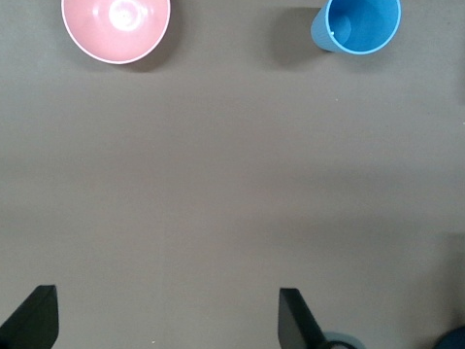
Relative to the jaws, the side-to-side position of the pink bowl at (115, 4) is 10 cm to the left.
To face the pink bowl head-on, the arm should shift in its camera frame up.
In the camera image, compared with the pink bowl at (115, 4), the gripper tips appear lower.
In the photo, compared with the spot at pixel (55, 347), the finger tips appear higher.
